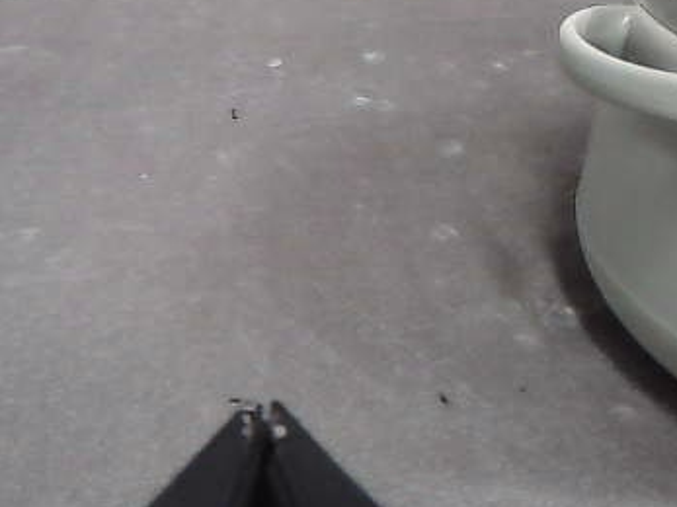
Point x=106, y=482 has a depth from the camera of 28 cm.
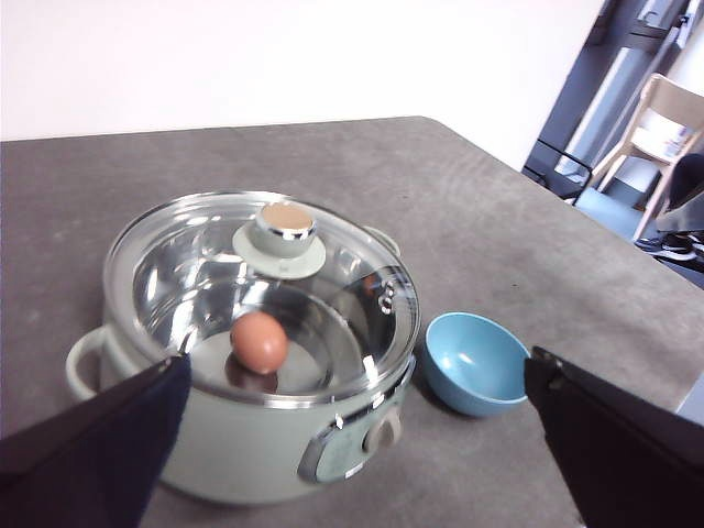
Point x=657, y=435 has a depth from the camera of 9 cm.
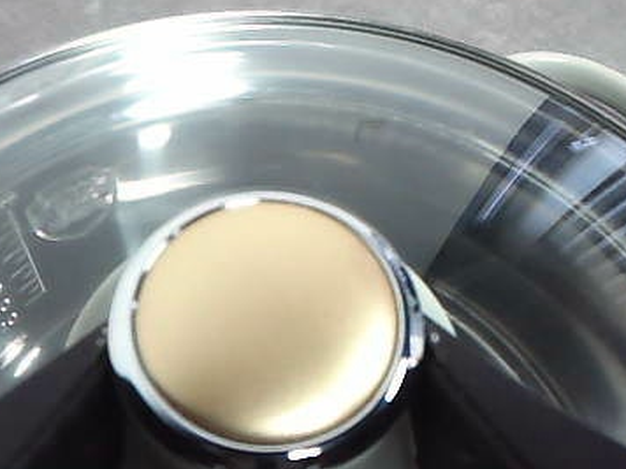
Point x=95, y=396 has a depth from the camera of 11 cm.
